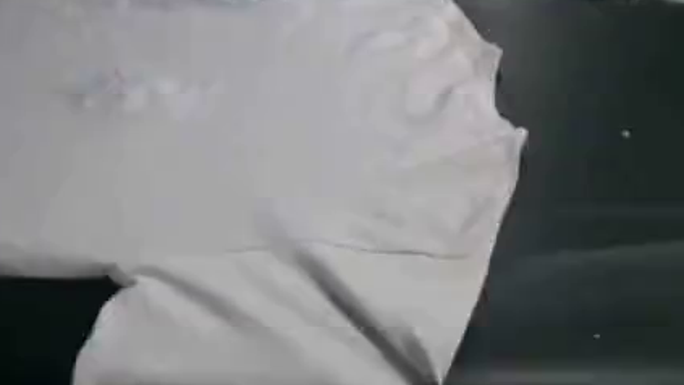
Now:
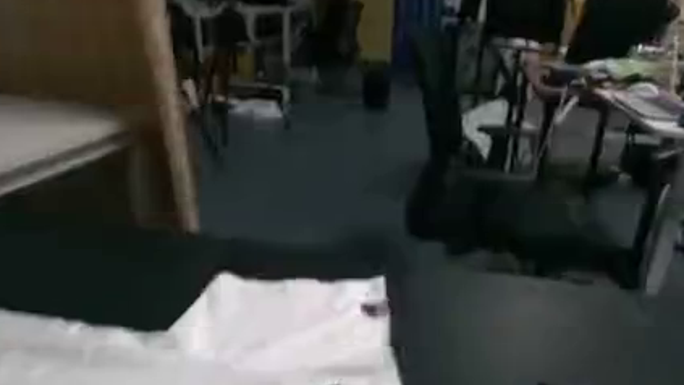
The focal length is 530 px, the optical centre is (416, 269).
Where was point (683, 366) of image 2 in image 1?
[632, 40]
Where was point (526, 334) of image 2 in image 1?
[501, 28]
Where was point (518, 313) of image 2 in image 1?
[492, 15]
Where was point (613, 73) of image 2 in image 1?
out of view
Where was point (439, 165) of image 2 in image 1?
out of view
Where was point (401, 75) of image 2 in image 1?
out of view
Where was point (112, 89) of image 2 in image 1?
out of view
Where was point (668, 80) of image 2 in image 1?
out of view
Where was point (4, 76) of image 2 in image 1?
out of view
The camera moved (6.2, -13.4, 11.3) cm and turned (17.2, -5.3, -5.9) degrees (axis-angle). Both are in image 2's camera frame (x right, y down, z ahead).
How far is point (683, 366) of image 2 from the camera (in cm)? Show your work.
Same point in image 1: (632, 40)
Lens distortion: small
Corrected for the turn = (632, 40) rotated by (-17.2, 5.3, 5.9) degrees = (687, 230)
Shift in y = 230 − 366 = -136 px
Pixels from centre = 230 − 269 = -39 px
Depth = (focal length × move down − pixels from centre × move ahead) / shift = (530 × (-13.4) − (-39) × 11.3) / (-136) = (-7102 − (-440.7)) / (-136) = -6661.3 / (-136) = 49.0 cm
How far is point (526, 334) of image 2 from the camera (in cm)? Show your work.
Same point in image 1: (501, 28)
Lens distortion: small
Corrected for the turn = (501, 28) rotated by (-17.2, 5.3, 5.9) degrees = (558, 210)
Shift in y = 210 − 334 = -124 px
Pixels from centre = 210 − 269 = -59 px
Depth = (focal length × move down − pixels from centre × move ahead) / shift = (530 × (-13.4) − (-59) × 11.3) / (-124) = (-7102 − (-666.7)) / (-124) = -6435.3 / (-124) = 51.9 cm
